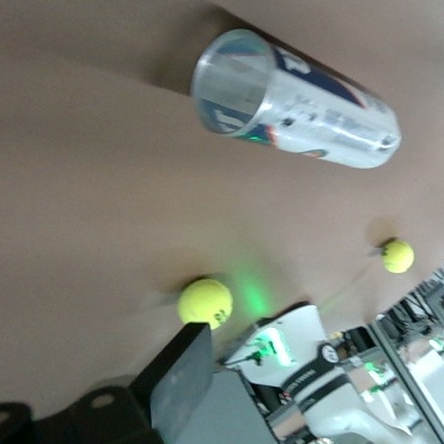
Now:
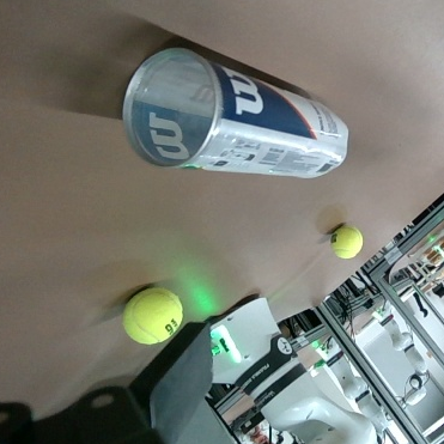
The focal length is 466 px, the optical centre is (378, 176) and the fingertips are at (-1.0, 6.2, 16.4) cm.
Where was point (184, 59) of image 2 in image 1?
[247, 39]
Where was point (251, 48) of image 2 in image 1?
[310, 38]
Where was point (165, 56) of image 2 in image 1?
[231, 36]
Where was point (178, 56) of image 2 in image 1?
[242, 37]
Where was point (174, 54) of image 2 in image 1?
[239, 34]
